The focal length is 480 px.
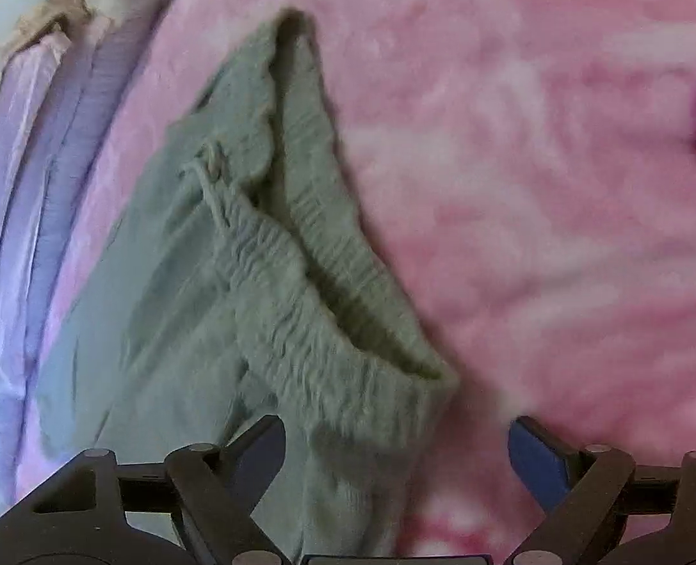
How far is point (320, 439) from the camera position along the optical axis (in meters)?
0.159

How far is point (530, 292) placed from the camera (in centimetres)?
15.7

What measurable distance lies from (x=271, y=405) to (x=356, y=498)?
58 millimetres

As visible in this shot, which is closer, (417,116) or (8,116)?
(417,116)

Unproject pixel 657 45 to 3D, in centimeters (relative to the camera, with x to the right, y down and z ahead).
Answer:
(10.8, -8.8, 13.0)

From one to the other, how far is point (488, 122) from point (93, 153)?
0.715 meters

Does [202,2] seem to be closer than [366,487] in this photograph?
No

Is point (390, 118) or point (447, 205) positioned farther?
point (390, 118)

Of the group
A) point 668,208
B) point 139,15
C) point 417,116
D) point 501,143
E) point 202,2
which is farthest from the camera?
point 139,15

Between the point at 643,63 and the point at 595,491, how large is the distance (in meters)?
0.145

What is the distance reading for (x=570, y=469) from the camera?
9.0 centimetres

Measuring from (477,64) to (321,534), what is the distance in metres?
0.202

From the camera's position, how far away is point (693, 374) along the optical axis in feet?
0.369

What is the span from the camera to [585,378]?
138 mm

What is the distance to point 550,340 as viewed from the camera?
14.9 centimetres

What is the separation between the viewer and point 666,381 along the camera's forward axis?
0.118 metres

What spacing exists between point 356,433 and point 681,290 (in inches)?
4.47

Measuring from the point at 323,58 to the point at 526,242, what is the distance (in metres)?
0.193

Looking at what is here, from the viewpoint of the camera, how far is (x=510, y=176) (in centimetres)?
17.0

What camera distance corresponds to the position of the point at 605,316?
0.136 m

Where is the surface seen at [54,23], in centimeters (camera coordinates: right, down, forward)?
(-44.7, -38.8, 53.6)

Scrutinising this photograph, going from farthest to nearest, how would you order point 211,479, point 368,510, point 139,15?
1. point 139,15
2. point 368,510
3. point 211,479

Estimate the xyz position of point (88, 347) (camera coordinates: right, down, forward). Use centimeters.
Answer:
(-33.1, 7.6, 53.8)
